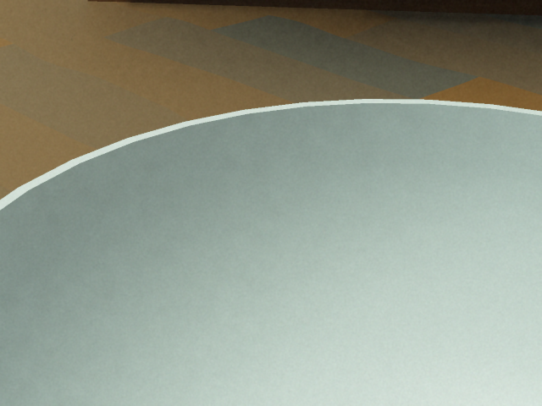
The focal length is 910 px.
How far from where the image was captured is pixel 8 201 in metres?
0.201

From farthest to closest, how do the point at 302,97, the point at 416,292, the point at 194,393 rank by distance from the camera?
1. the point at 302,97
2. the point at 416,292
3. the point at 194,393

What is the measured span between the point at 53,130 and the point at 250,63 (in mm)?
128

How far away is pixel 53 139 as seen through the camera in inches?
16.56

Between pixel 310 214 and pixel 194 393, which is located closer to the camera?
pixel 194 393

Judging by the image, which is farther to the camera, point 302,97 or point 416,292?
point 302,97

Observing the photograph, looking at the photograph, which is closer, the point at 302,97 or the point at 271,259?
the point at 271,259

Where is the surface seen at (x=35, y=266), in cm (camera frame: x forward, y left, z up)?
(20.9, 5.4, -1.5)

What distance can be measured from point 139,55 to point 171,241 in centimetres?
30.3

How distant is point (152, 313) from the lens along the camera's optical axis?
0.234 metres

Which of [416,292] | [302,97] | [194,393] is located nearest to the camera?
[194,393]

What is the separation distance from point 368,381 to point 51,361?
0.088m

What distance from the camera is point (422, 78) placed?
48.7 centimetres

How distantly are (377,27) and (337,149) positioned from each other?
13.00 inches

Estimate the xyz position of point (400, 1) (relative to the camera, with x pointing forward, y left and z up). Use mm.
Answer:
(594, -85, 131)

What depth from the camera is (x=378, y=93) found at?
1.534ft

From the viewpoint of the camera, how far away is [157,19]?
58.5 cm

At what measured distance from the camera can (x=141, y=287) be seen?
23.4 cm

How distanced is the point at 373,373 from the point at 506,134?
74mm

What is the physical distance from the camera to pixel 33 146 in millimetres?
413

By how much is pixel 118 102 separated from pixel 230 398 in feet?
0.829

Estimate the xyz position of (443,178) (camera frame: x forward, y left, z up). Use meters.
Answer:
(0.254, -0.048, 0.007)

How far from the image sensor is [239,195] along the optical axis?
0.816 feet
